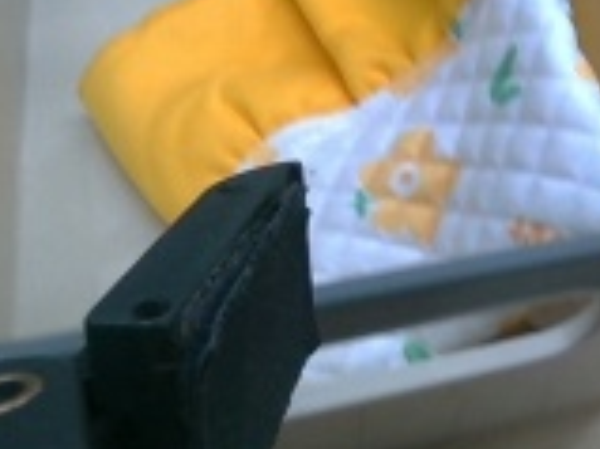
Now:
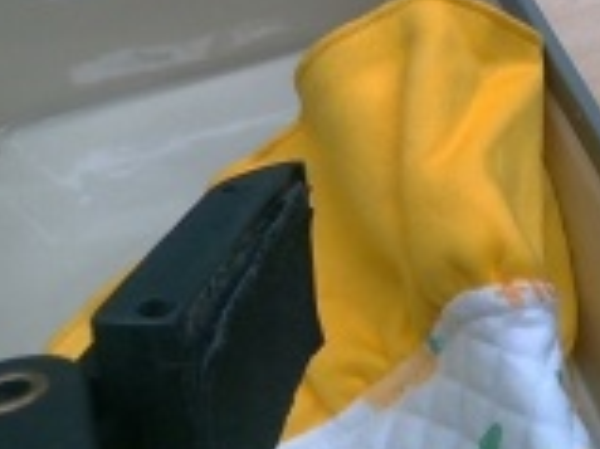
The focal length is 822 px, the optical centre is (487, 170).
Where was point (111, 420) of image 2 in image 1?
on the gripper
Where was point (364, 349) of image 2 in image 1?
[390, 53]
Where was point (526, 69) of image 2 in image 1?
out of view
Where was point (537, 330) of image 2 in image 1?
out of view
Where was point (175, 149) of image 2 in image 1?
out of view
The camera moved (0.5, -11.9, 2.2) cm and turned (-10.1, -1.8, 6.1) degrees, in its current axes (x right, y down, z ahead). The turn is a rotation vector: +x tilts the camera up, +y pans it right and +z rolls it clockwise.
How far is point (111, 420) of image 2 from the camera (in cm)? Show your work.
In image 1: it moves with the camera, so can't triangulate
Depth ≈ 6.8 cm
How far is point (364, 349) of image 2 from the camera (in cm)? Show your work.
In image 1: (390, 53)
Lens distortion: small
Corrected for the turn = (390, 53) rotated by (10.1, 1.8, -6.1) degrees = (392, -89)
Shift in y = -89 − 349 = -438 px
Pixels from centre = -89 − 170 = -259 px
Depth = (focal length × move down − pixels from centre × move ahead) / shift = (822 × (-11.9) − (-259) × 2.2) / (-438) = (-9781.8 − (-569.8)) / (-438) = -9212 / (-438) = 21.0 cm
